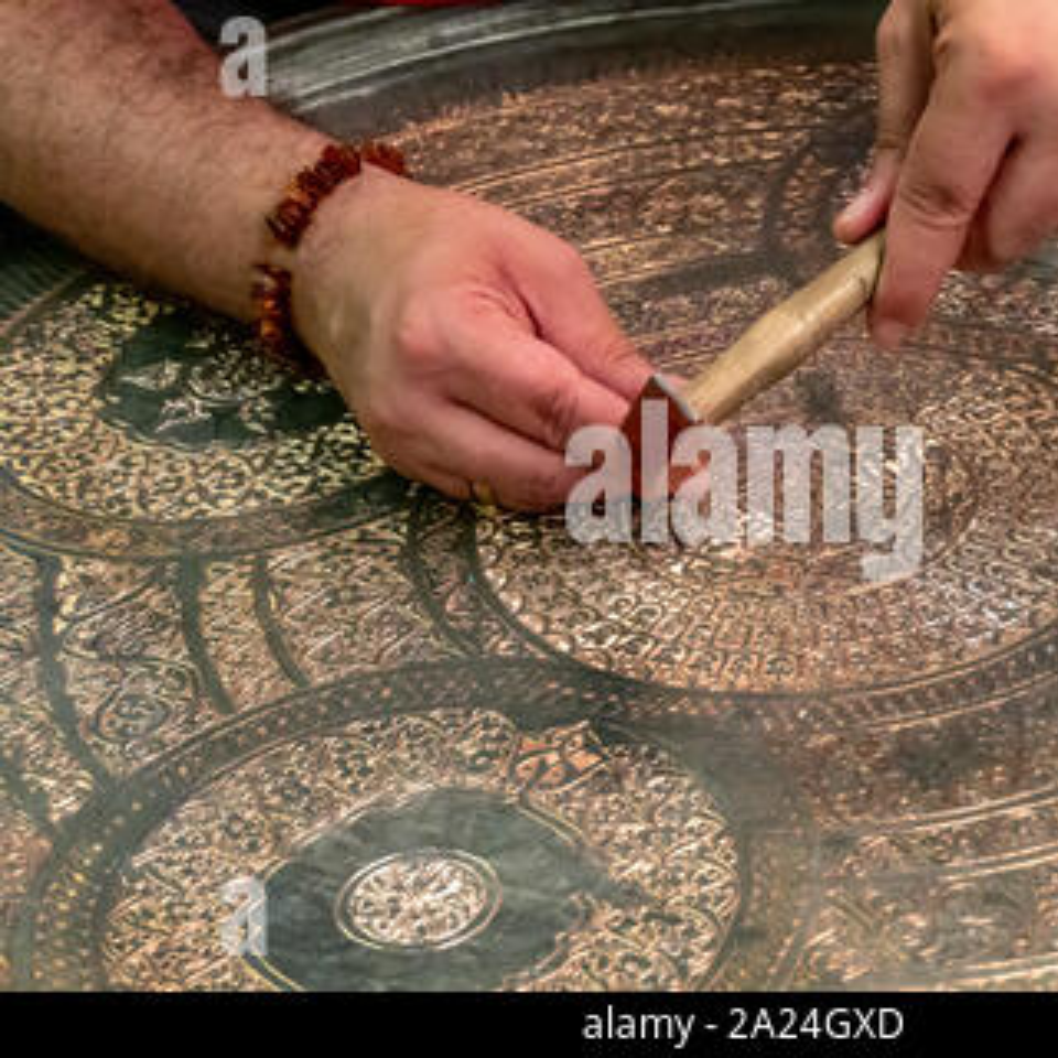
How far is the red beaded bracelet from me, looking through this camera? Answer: 97.9 cm.
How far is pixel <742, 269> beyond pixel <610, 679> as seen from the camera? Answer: 16.2 cm.
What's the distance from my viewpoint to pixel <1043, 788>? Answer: 81.6 cm.
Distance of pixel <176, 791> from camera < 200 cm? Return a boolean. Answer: True
